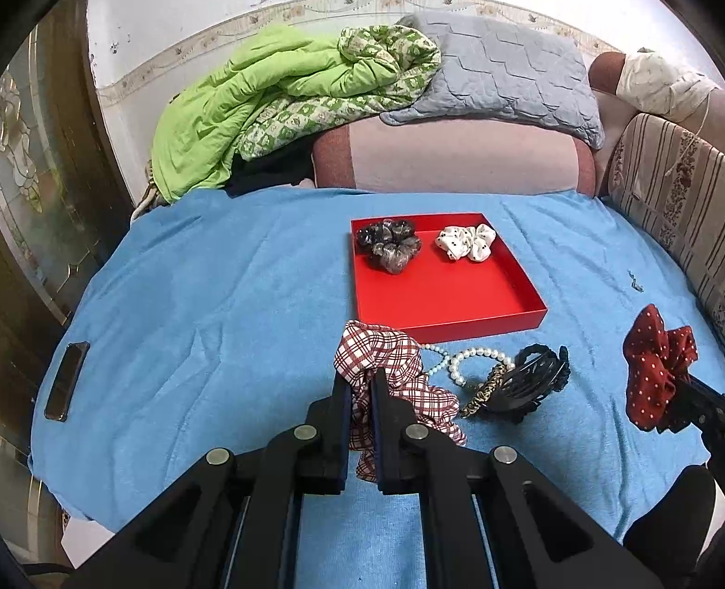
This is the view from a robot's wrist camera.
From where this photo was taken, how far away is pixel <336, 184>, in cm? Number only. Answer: 65.8
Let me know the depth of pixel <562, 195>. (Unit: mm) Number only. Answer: 598
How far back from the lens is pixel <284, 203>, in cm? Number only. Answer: 60.4
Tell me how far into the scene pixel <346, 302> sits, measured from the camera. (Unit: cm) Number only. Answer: 37.7
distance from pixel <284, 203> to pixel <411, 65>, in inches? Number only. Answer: 18.0
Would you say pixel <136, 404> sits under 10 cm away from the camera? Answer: nope
